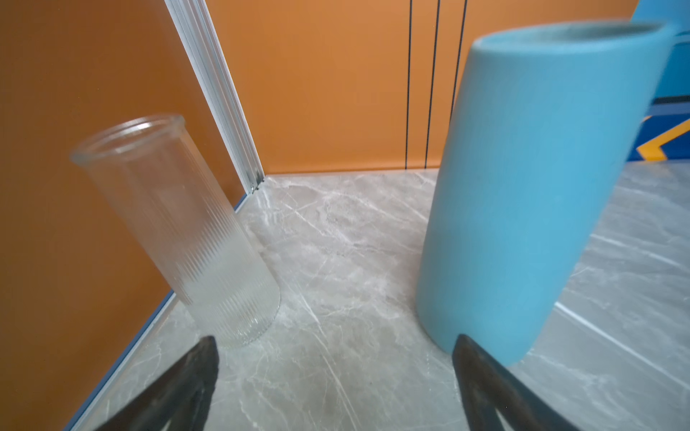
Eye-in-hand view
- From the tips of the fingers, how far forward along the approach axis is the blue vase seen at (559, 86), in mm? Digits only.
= 40
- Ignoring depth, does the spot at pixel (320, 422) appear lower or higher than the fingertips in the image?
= lower
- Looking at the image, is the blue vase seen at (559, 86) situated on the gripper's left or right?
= right
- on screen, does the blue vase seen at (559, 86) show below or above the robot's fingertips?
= above
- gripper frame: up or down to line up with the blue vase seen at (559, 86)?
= up
